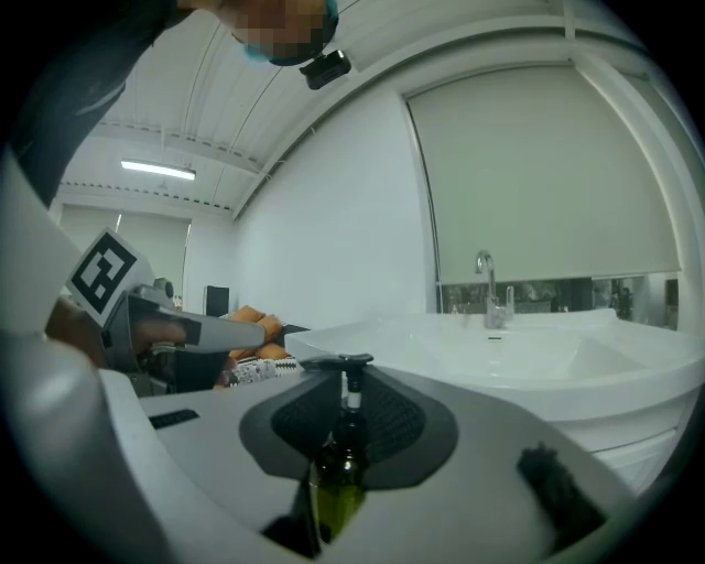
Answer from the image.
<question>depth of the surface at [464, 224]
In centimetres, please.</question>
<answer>73.0</answer>
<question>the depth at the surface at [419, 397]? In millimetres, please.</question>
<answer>63</answer>
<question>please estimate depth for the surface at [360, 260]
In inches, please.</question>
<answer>36.2</answer>
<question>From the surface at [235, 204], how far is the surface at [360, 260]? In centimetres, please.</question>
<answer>362.4</answer>
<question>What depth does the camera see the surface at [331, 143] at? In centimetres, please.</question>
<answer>121.9</answer>
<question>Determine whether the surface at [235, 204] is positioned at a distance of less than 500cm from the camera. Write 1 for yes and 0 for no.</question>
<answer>1</answer>
